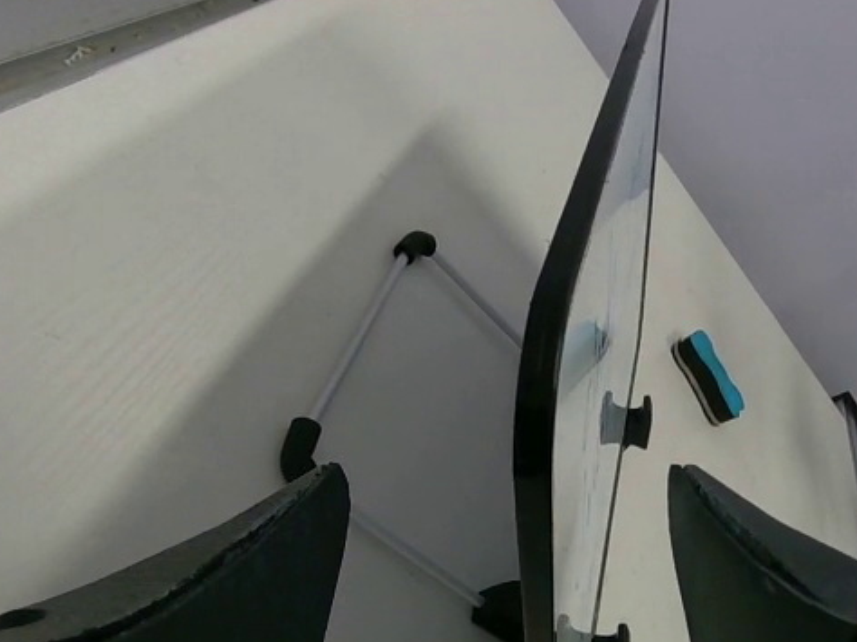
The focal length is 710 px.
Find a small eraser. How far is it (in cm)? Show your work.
Location: (695, 355)
Endpoints: (685, 337), (731, 418)
Size in the image = √((731 - 685)² + (418 - 337)²) = 93 px
Real size ≈ 7.2 cm
Distance from the camera = focal length · real size / size in the image = 710 · 7.2 / 93 = 55.0 cm
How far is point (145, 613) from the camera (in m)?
0.076
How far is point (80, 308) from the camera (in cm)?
20.8
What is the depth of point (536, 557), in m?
0.114
